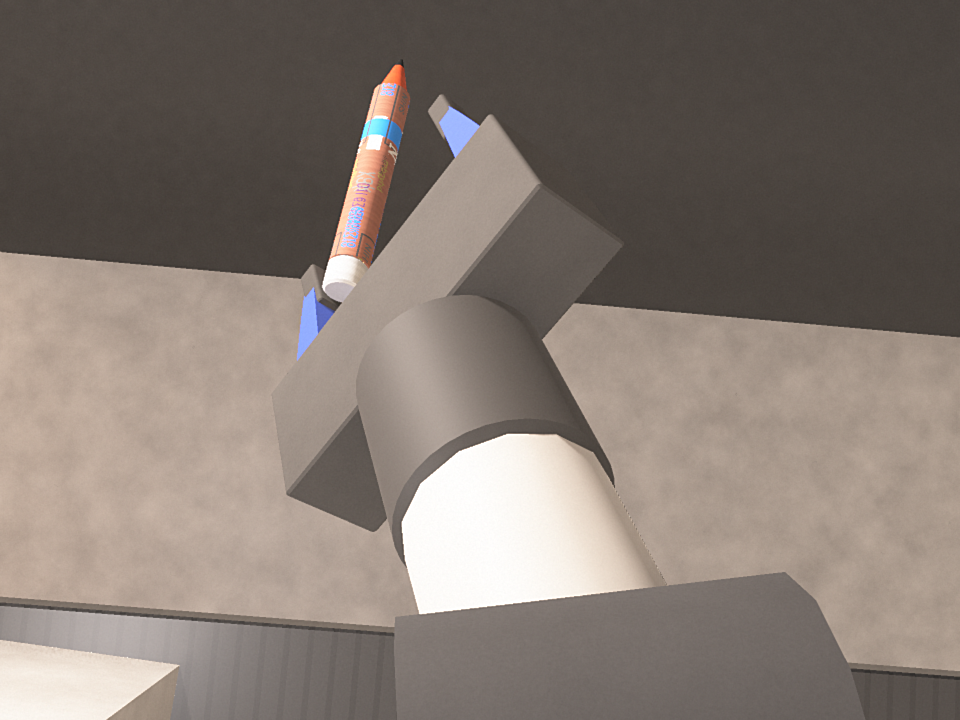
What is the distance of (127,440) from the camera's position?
1.420 metres

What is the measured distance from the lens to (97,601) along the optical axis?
139.6cm

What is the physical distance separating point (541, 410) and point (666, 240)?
85.6cm

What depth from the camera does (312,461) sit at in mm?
300

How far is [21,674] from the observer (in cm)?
60.0

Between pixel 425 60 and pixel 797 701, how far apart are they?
55.3 cm

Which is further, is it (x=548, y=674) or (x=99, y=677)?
(x=99, y=677)

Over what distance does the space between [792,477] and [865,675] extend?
770 millimetres

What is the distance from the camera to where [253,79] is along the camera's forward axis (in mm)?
713

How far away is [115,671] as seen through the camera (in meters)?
0.642

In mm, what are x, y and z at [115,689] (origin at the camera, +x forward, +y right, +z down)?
(597, -205, 185)

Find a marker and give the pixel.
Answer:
(368,186)

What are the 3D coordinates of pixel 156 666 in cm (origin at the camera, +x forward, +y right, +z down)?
(67.3, -20.5, 19.4)

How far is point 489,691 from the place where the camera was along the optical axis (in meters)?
0.166

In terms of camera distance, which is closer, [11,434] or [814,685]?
[814,685]

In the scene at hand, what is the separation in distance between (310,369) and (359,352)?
0.028 m

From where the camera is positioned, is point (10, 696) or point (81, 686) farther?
point (81, 686)

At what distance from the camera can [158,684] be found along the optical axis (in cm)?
63.5
